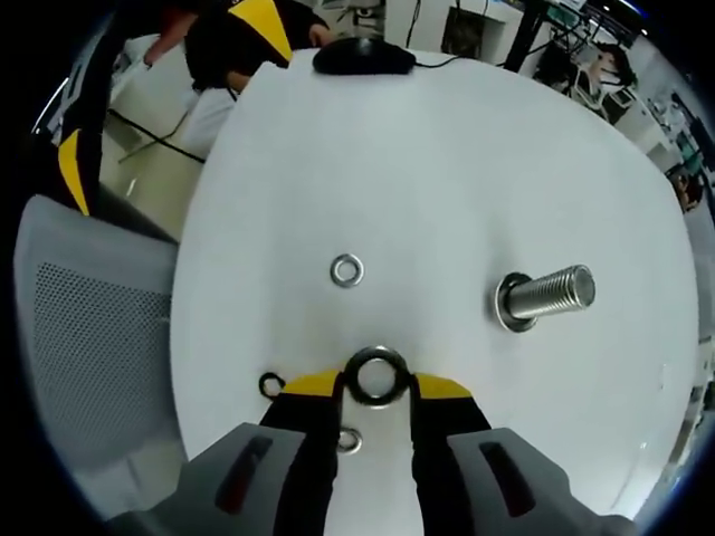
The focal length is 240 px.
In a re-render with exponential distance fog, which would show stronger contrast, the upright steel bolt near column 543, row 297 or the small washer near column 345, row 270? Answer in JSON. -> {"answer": "the upright steel bolt"}
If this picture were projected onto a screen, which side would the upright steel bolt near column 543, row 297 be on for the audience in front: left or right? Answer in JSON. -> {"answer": "right"}
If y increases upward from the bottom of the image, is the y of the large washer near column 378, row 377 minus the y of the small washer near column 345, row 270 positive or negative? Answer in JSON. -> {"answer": "negative"}
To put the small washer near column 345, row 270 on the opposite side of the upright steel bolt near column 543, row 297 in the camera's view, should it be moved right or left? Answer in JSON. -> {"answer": "right"}
